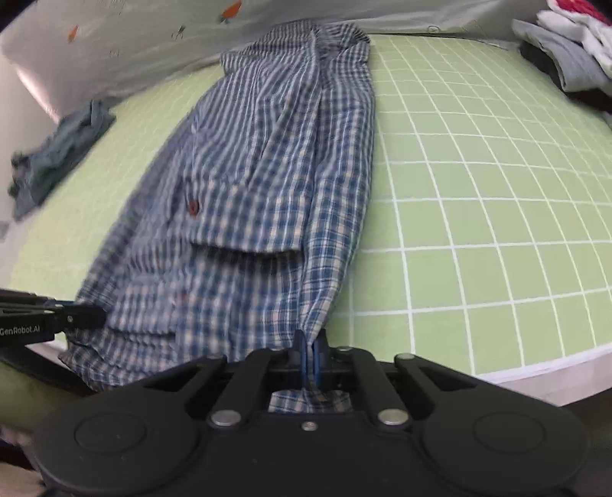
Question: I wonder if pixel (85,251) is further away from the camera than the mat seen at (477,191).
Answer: Yes

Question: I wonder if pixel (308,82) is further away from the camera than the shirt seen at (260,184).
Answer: Yes

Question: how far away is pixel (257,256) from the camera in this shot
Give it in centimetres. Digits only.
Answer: 20.7

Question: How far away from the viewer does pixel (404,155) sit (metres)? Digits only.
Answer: 0.268

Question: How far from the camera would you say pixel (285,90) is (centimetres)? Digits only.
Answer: 26.0

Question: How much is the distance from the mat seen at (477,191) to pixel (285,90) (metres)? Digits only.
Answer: 0.221

